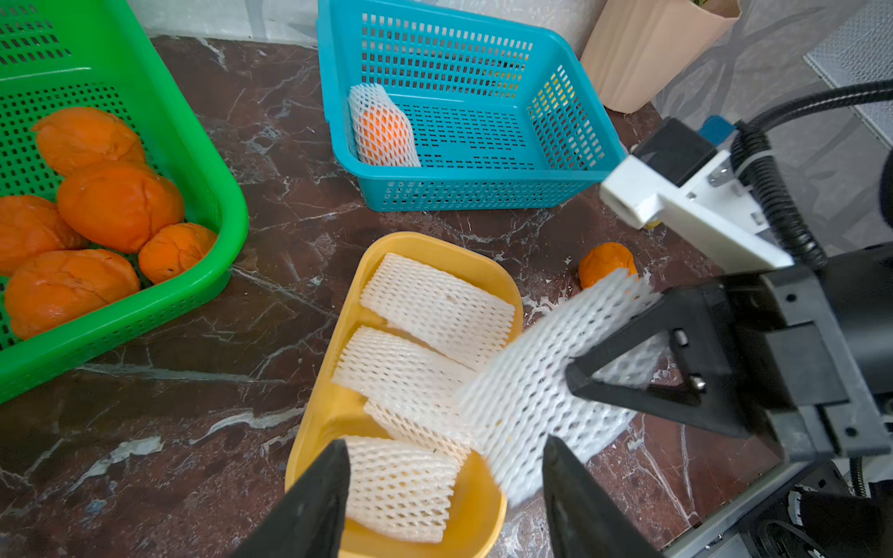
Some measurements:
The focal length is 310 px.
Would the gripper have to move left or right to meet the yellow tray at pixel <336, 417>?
Left, no doubt.
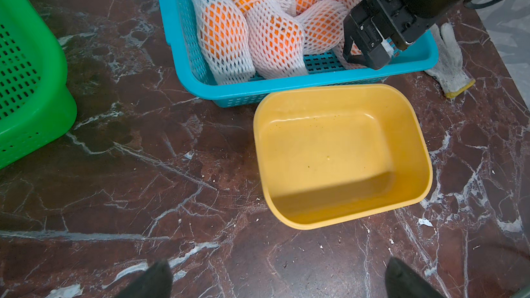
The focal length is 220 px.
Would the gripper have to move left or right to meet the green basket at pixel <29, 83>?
Left, no doubt.
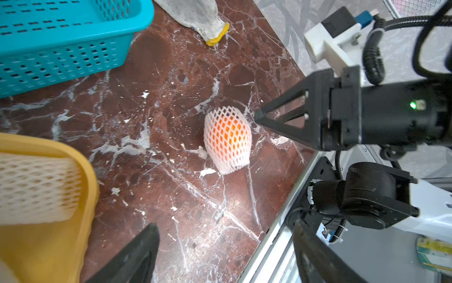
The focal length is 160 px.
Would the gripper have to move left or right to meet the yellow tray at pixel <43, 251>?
Left, no doubt.
